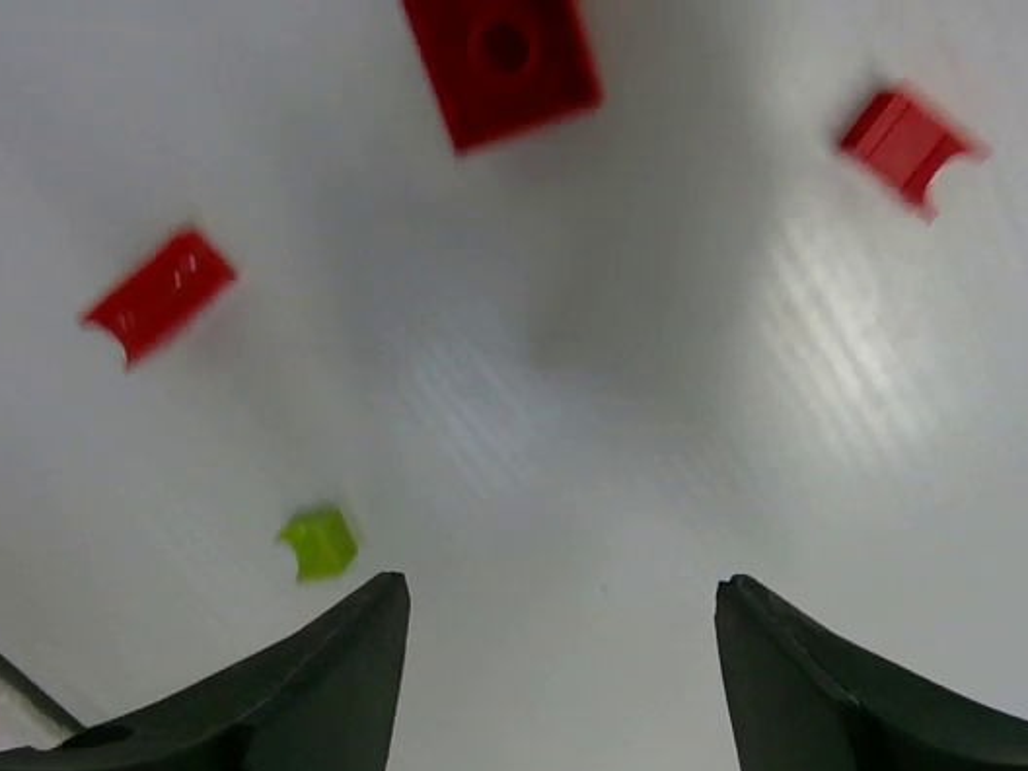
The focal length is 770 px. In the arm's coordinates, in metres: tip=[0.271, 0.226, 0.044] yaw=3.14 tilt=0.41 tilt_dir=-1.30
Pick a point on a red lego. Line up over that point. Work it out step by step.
Red lego: pixel (511, 69)
Going straight down, the gripper lands at: (589, 452)
Gap right in the image ≈ -0.014 m
Gap up in the image ≈ 0.091 m
Image right, in the arm's axes = (cos(yaw), sin(yaw)) = (cos(3.14), sin(3.14)) = (-1.000, 0.002)
Image up, in the arm's axes = (-sin(yaw), cos(yaw)) = (-0.002, -1.000)
Move = gap right × image right + gap up × image up = -0.014 × (-1.000, 0.002) + 0.091 × (-0.002, -1.000) = (0.014, -0.091) m
Target = tip + move = (0.271, 0.226) + (0.014, -0.091) = (0.285, 0.135) m
Distance to move = √(0.014² + (-0.091)²) = 0.092 m
Lined up before moving (within 0.02 m)? 0.092 ≥ 0.02, so no
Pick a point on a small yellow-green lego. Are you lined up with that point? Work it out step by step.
Small yellow-green lego: pixel (320, 536)
Going straight down, the gripper lands at: (589, 452)
Gap right in the image ≈ -0.077 m
Gap up in the image ≈ -0.027 m
Image right, in the arm's axes = (cos(yaw), sin(yaw)) = (cos(3.14), sin(3.14)) = (-1.000, 0.002)
Image up, in the arm's axes = (-sin(yaw), cos(yaw)) = (-0.002, -1.000)
Move = gap right × image right + gap up × image up = -0.077 × (-1.000, 0.002) + (-0.027) × (-0.002, -1.000) = (0.077, 0.027) m
Target = tip + move = (0.271, 0.226) + (0.077, 0.027) = (0.348, 0.253) m
Distance to move = √(0.077² + 0.027²) = 0.082 m
Lined up (within 0.02 m)? 0.082 ≥ 0.02, so no
